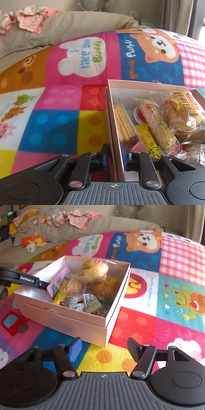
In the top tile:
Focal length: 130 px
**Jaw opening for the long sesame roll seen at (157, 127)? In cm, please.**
roughly 2.5 cm

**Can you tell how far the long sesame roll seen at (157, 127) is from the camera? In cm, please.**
Roughly 17.2 cm from the viewpoint.

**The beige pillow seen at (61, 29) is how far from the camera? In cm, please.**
74.3 cm, roughly.

